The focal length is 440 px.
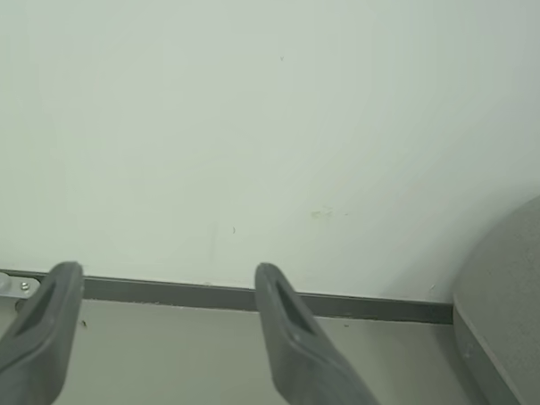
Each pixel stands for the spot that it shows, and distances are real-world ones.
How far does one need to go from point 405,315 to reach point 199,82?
1.858 ft

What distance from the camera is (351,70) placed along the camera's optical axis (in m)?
0.609

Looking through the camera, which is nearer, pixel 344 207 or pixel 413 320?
pixel 344 207

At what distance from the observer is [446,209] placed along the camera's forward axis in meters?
0.746

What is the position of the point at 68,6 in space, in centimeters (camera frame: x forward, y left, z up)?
(50.3, 23.7, 23.6)

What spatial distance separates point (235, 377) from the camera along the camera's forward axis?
0.653 metres

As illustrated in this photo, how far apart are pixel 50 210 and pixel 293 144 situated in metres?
0.375

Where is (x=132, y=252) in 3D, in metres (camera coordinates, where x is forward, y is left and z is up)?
(0.683, 0.222, -0.079)

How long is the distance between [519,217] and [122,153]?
0.573 m

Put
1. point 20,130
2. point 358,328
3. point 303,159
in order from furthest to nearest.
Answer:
1. point 358,328
2. point 303,159
3. point 20,130

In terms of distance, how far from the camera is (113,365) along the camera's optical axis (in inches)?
23.98

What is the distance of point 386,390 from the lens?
27.91 inches

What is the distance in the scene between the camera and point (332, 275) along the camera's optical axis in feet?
2.555

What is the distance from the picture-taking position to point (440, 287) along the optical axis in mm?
832

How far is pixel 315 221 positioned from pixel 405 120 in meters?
0.186

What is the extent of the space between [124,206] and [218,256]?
0.585ft

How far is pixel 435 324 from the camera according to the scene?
2.873 feet

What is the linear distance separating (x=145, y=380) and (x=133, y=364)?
0.110ft

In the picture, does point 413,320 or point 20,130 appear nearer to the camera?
point 20,130

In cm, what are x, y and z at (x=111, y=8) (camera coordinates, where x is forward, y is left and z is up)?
(51.5, 18.7, 23.3)

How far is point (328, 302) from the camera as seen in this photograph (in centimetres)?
80.4

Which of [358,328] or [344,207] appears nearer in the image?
[344,207]

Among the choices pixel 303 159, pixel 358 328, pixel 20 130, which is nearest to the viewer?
pixel 20 130
